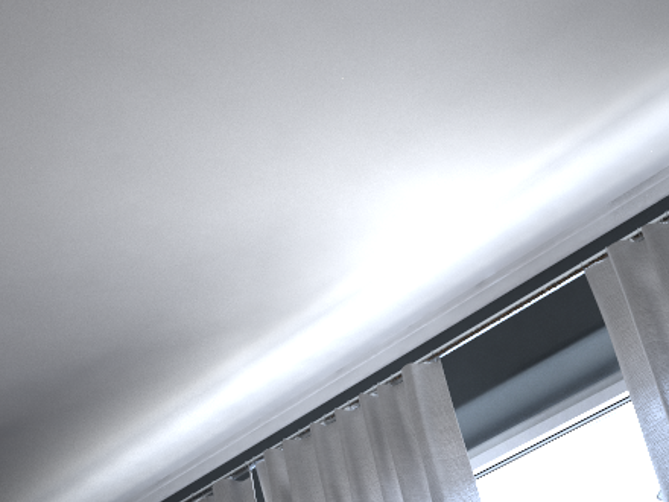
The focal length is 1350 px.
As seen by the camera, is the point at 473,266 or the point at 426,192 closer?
the point at 426,192

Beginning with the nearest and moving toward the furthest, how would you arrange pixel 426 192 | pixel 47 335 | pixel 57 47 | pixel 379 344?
pixel 57 47, pixel 426 192, pixel 47 335, pixel 379 344

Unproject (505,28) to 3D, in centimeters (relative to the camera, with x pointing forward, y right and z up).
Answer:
(280, 34, 45)

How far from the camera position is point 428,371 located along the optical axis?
3.41 m

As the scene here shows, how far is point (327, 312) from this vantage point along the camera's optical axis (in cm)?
359

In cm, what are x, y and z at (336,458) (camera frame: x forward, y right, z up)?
(355, 0, -54)

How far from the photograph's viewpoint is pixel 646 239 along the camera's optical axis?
10.0 feet

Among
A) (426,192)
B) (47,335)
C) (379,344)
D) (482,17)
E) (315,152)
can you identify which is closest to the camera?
(482,17)

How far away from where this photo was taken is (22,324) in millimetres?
3368

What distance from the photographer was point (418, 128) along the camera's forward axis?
3015 mm

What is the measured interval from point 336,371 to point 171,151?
1161 mm

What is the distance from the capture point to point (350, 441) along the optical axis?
3.50 m

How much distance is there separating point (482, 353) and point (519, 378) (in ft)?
0.42

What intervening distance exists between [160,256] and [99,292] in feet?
0.67

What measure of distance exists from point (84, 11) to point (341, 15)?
51 centimetres

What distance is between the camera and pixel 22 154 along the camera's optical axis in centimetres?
283

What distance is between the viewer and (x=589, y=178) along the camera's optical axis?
3.30 metres

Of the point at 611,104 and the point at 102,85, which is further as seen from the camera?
the point at 611,104

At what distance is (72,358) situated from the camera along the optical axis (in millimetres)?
3545

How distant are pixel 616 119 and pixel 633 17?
13.1 inches

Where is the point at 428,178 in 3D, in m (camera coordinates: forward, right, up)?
(3.18, 0.21, 0.17)

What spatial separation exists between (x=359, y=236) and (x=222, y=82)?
700 mm

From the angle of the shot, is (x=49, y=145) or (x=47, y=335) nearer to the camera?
(x=49, y=145)
